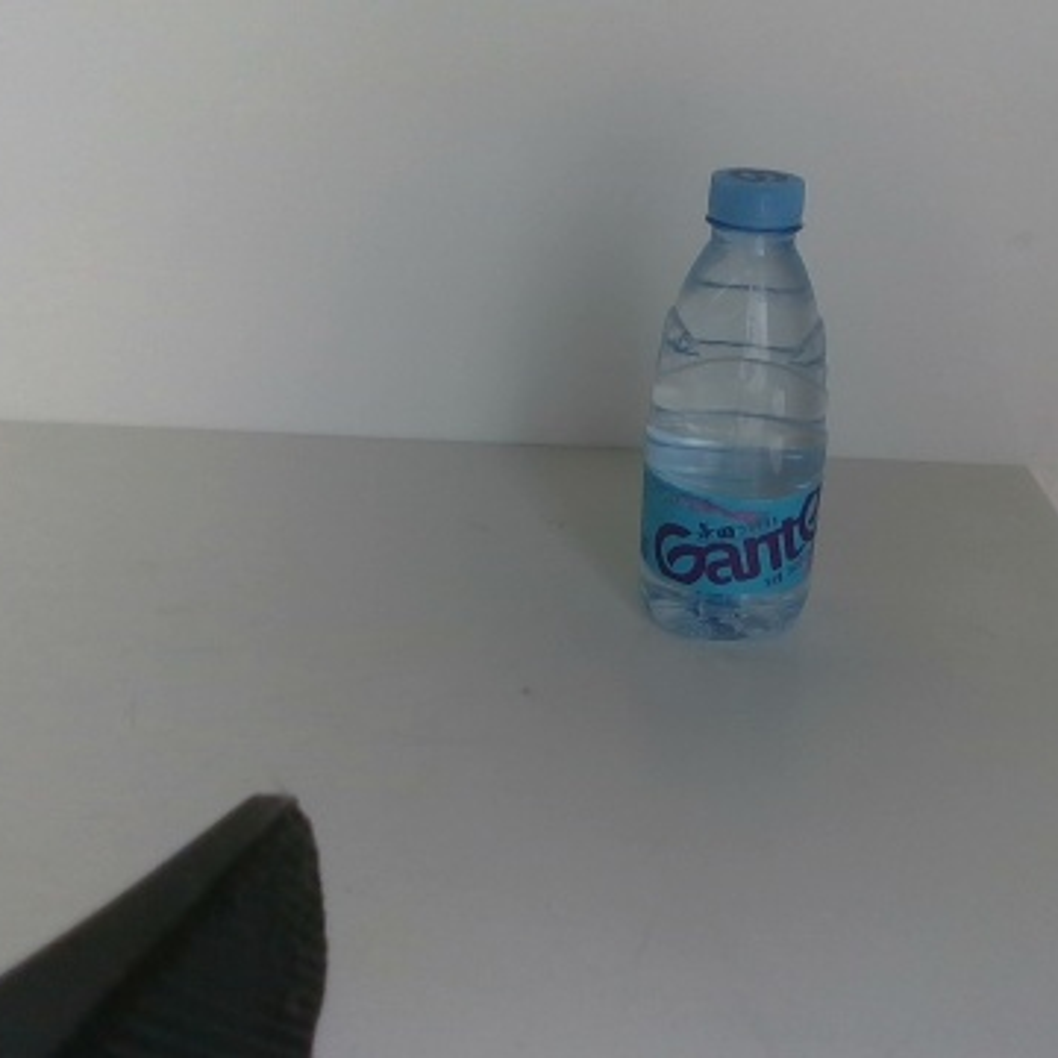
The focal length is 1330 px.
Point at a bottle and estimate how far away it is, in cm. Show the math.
Pixel: (736, 407)
Endpoints: (723, 639), (753, 173)
Size in pixels = √((753 - 723)² + (639 - 173)²) = 467 px
Actual size ≈ 16.9 cm
Depth = focal length × actual size / size in pixels = 1330 × 16.9 / 467 = 48.1 cm
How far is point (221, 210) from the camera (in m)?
0.60
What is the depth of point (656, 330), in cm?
64.2
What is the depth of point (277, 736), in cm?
43.3
